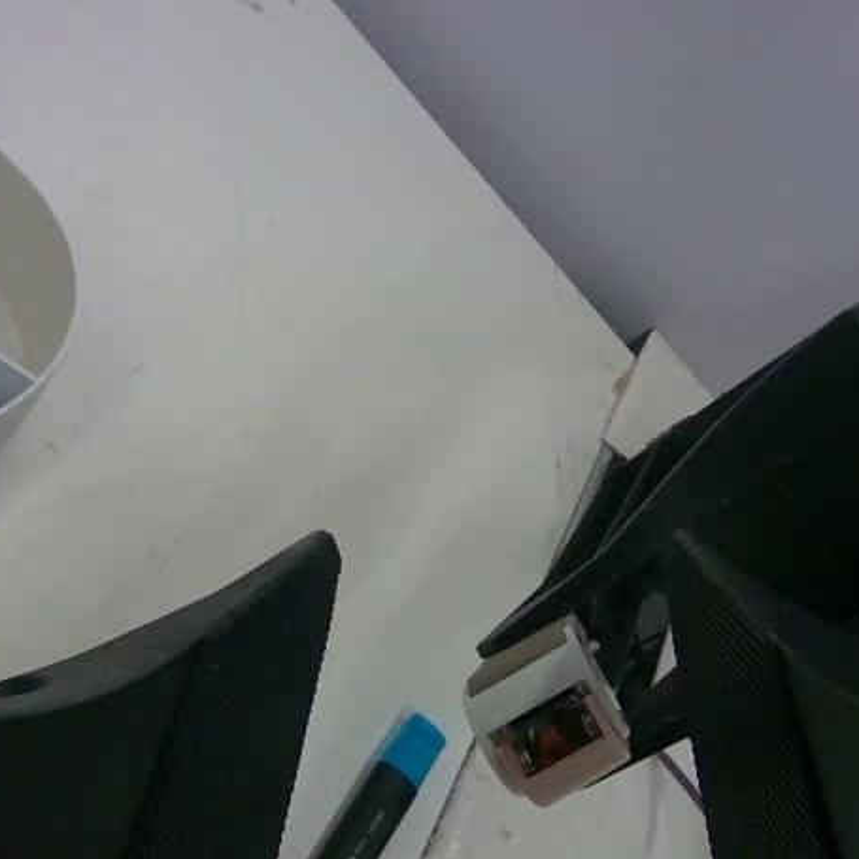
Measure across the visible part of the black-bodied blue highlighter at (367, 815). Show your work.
True size ≈ 2.9 cm
Edges: (343, 801), (393, 831)
Size in pixels = sqrt((393 - 343)^2 + (831 - 801)^2) = 58 px
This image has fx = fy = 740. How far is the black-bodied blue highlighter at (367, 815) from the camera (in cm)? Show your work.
Depth = focal length * true size / size in pixels = 740 * 2.9 / 58 = 37.0 cm
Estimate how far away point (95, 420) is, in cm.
35.0
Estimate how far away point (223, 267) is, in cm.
43.7
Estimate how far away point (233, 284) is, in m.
0.437
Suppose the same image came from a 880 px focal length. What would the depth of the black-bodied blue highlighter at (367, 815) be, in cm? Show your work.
Depth = focal length * true size / size in pixels = 880 * 2.9 / 58 = 44.0 cm
